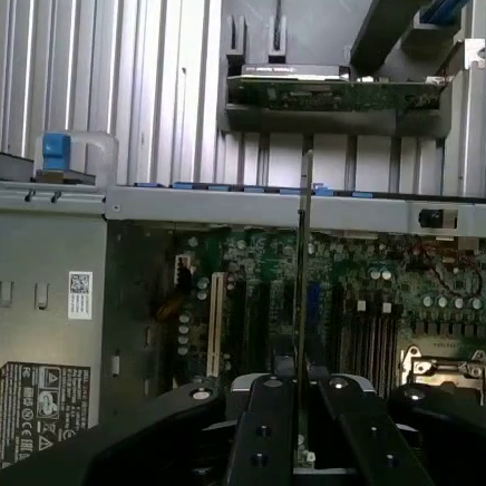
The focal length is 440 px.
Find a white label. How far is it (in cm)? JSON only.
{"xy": [79, 280], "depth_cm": 23.4}
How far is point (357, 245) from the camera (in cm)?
37.6
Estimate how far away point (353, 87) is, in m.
0.320
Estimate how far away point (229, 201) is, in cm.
22.7
